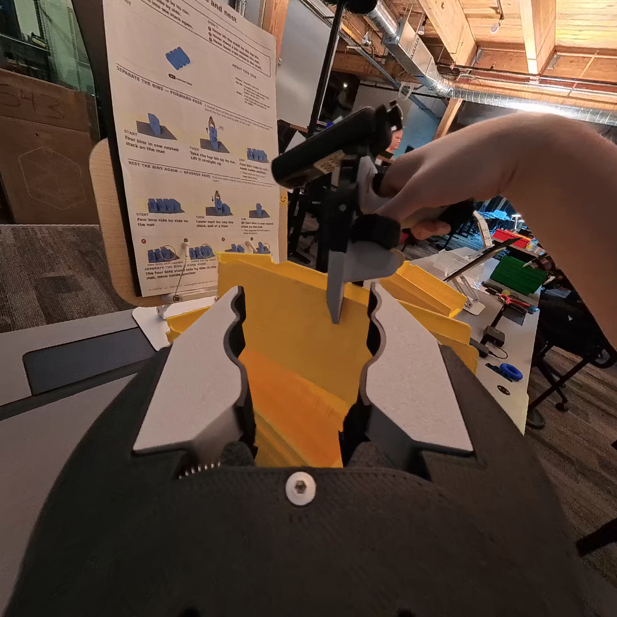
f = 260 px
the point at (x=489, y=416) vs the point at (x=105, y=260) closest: the point at (x=489, y=416)
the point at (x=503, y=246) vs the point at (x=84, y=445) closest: the point at (x=84, y=445)
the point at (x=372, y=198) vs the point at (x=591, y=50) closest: the point at (x=372, y=198)
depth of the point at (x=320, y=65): 4.746 m
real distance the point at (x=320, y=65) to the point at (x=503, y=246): 5.583 m
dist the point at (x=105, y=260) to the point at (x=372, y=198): 2.281 m
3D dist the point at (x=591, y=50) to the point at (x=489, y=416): 7.033 m
